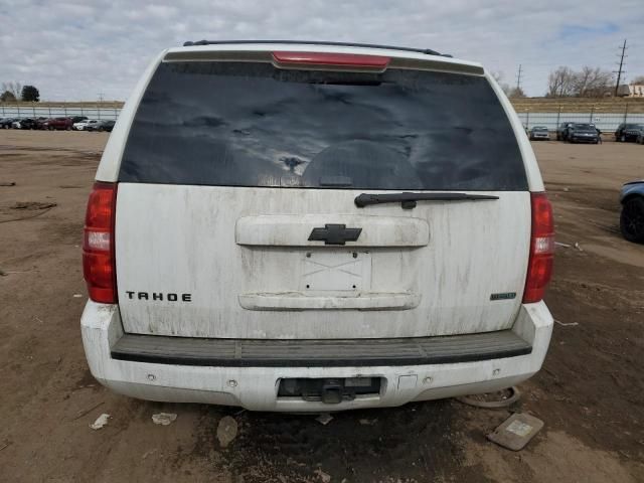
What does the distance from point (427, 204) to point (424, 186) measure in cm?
9

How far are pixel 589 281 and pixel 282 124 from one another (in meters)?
5.16

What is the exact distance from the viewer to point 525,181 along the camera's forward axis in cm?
231

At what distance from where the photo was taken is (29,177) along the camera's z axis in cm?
1476

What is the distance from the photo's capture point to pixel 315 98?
7.27 feet

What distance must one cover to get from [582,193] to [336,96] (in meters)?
13.5

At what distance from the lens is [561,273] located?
6.10m

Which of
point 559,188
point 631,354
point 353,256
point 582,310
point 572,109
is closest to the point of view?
point 353,256

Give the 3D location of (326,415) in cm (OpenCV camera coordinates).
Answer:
(3, 109, 296)

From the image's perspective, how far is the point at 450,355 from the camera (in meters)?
2.18

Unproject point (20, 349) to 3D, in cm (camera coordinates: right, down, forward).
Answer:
(-242, 87, 378)

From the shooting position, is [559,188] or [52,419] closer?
[52,419]

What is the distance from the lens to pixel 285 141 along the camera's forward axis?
2.16 meters

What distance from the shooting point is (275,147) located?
2143mm

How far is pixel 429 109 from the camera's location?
2289mm

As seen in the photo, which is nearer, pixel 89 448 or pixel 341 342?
pixel 341 342

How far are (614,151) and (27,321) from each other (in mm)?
36472

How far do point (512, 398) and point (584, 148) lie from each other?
125 ft

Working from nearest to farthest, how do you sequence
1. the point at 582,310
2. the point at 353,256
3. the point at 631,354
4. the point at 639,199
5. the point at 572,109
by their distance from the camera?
1. the point at 353,256
2. the point at 631,354
3. the point at 582,310
4. the point at 639,199
5. the point at 572,109

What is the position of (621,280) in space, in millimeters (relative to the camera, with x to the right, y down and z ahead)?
(3770, 488, 5934)

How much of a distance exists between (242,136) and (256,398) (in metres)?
1.19

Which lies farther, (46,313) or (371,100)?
(46,313)

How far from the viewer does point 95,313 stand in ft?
7.03
